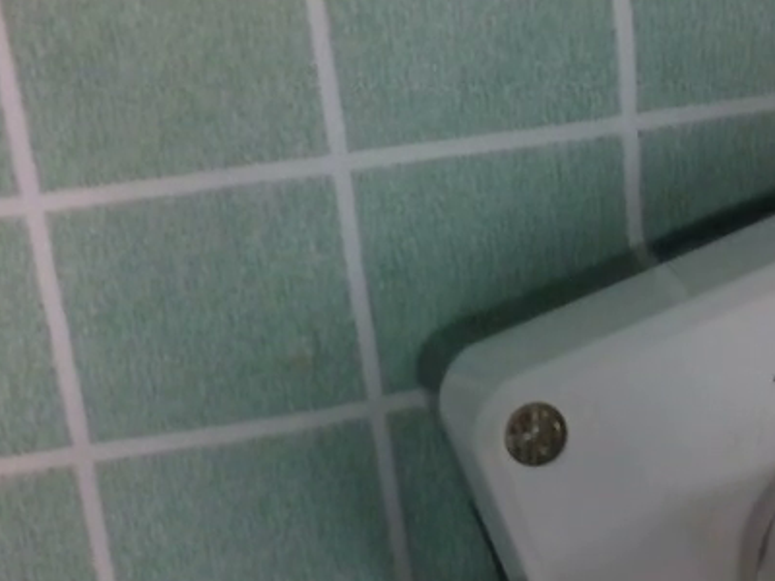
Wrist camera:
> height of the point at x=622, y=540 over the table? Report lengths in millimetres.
65
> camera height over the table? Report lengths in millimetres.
188
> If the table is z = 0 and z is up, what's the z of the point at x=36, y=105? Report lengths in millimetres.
0
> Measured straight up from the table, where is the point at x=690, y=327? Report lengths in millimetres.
65
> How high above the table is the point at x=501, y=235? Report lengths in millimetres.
0
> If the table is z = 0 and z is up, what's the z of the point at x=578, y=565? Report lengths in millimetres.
65
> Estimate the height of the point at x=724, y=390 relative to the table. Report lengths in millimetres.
65
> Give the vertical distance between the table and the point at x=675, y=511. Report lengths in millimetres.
65
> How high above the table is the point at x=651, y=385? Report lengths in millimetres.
65
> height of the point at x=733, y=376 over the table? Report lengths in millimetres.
65
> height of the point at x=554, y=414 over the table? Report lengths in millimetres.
65
